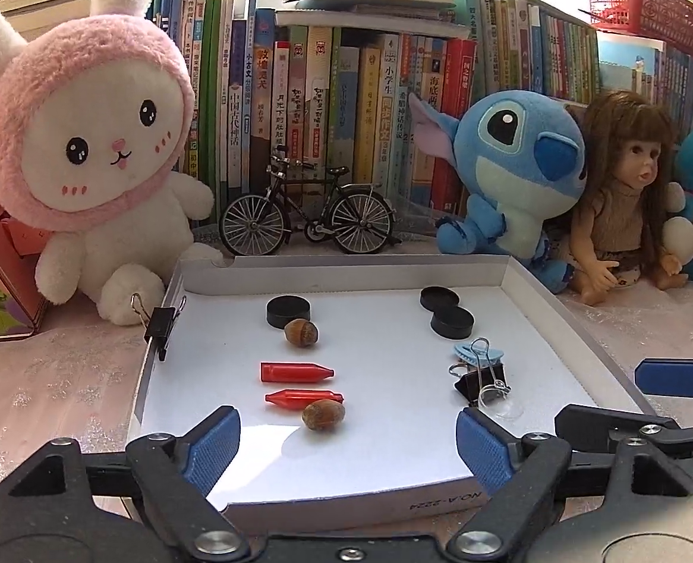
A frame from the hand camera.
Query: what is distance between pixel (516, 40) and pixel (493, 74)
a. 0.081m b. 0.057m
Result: b. 0.057m
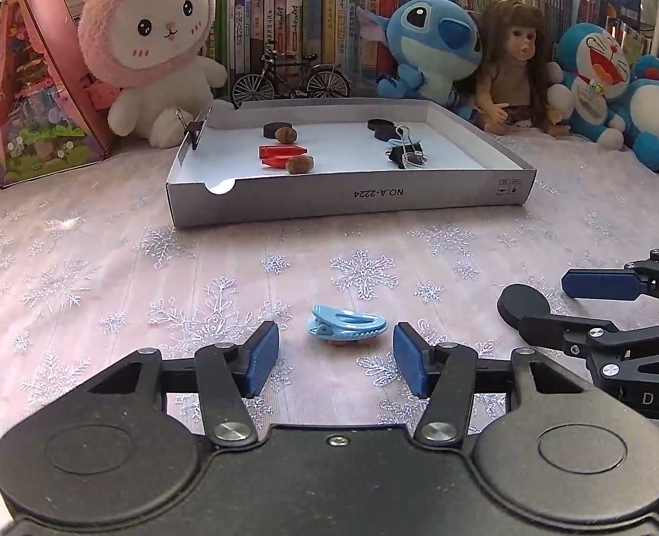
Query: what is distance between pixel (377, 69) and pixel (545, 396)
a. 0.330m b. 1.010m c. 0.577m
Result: c. 0.577m
